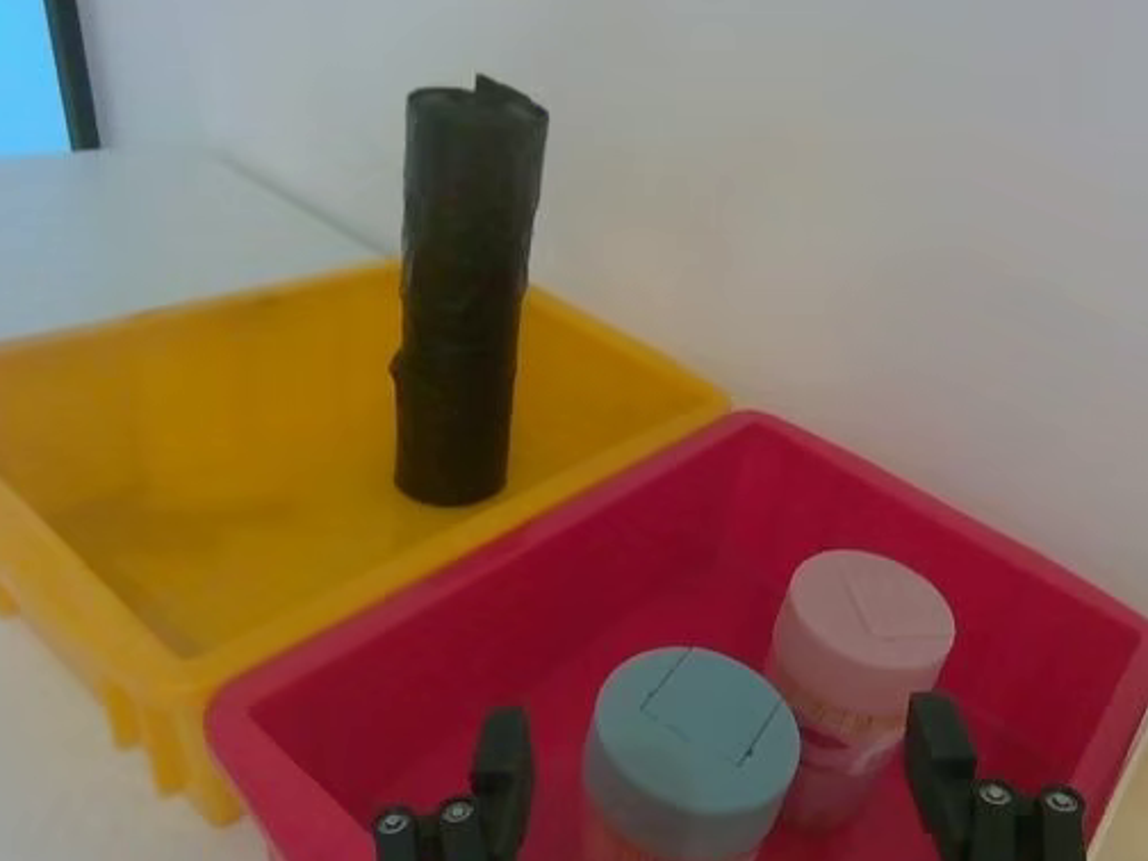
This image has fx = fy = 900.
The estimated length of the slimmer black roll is 17 centimetres.
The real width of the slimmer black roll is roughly 4 centimetres.
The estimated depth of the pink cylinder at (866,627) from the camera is 26 centimetres.
